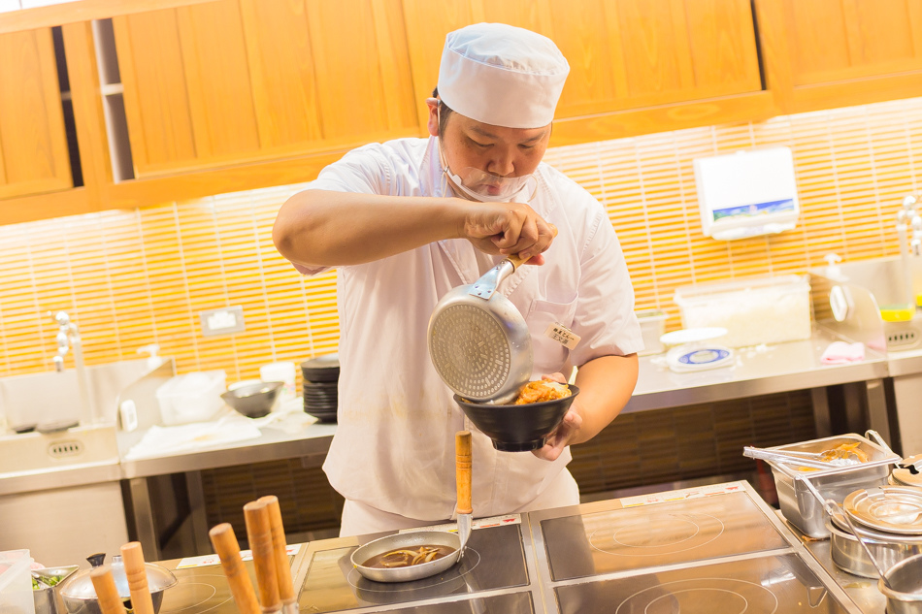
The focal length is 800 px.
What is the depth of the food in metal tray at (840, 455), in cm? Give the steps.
Edge pixels: (817, 458), (867, 455)
Physical size ≈ 8.1 cm
Size in the image = √((867 - 817)² + (458 - 455)²) = 50 px
Depth = focal length · physical size / size in the image = 800 · 8.1 / 50 = 129.6 cm
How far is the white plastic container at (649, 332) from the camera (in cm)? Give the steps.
Edge pixels: (650, 309), (650, 355)
Physical size ≈ 16.9 cm
Size in the image = 355 - 309 = 46 px
Depth = focal length · physical size / size in the image = 800 · 16.9 / 46 = 293.9 cm
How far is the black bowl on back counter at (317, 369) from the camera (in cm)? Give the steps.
Edge pixels: (301, 368), (339, 368)
Physical size ≈ 12.6 cm
Size in the image = 339 - 301 = 38 px
Depth = focal length · physical size / size in the image = 800 · 12.6 / 38 = 265.3 cm
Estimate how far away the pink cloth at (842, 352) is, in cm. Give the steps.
Edge pixels: (821, 355), (864, 352)
Physical size ≈ 13.6 cm
Size in the image = √((864 - 821)² + (355 - 352)²) = 43 px
Depth = focal length · physical size / size in the image = 800 · 13.6 / 43 = 253.0 cm
